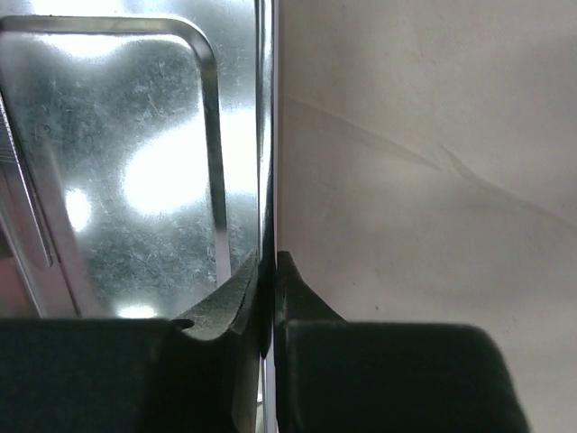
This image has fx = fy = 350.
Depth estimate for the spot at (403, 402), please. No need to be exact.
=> 1 inch
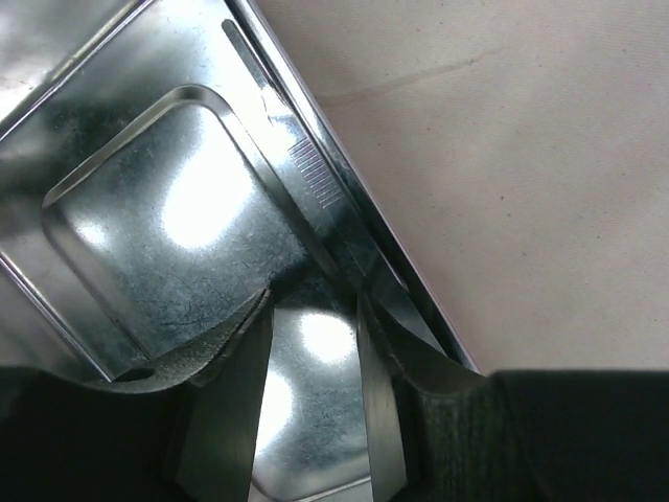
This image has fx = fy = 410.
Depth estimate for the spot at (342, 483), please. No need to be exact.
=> 7 inches
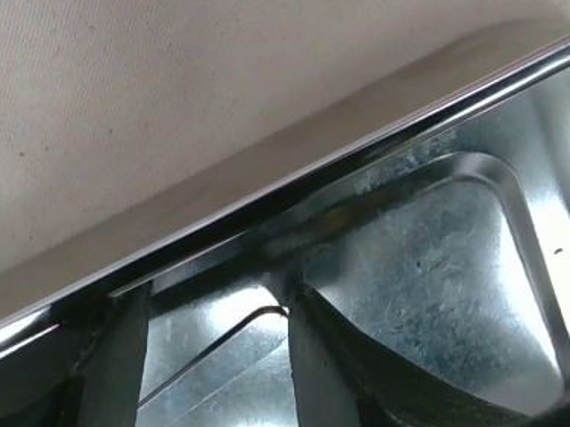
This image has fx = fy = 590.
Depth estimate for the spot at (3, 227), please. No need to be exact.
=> 5 inches
